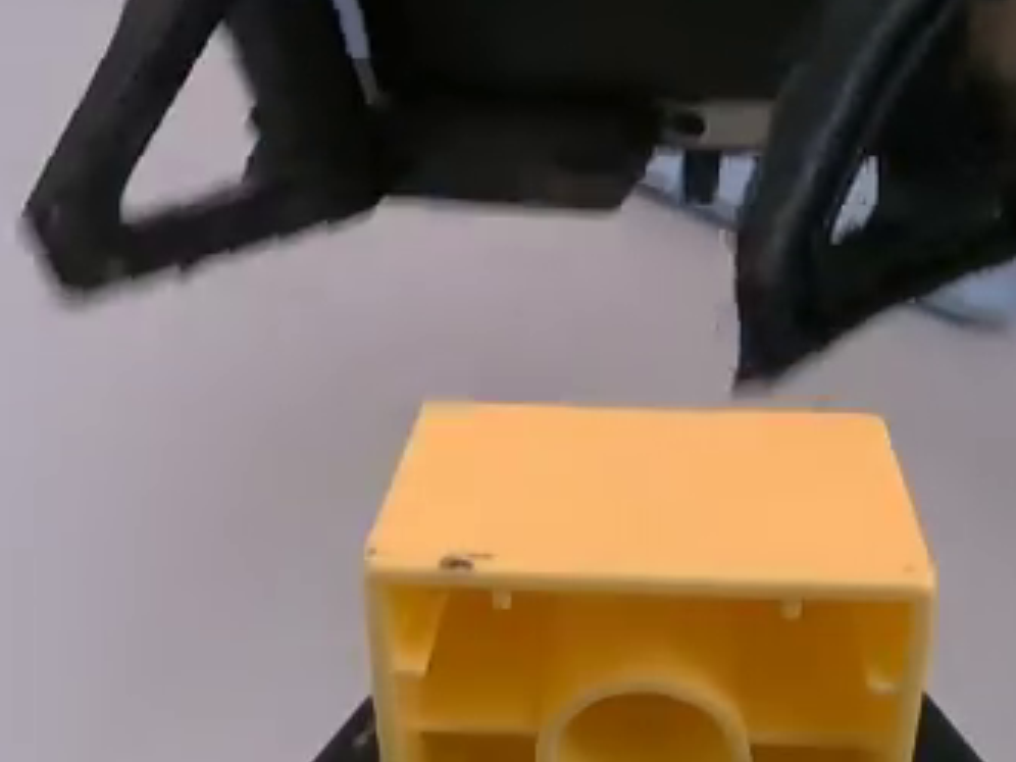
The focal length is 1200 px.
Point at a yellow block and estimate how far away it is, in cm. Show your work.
Position in the image: (650, 622)
Endpoints: (377, 720), (916, 720)
Apparent size = 916 − 377 = 539 px
True size ≈ 3.3 cm
Distance = focal length × true size ÷ apparent size = 1200 × 3.3 ÷ 539 = 7.3 cm
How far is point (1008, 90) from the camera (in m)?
0.16
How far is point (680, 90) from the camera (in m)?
0.20
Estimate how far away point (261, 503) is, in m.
0.34
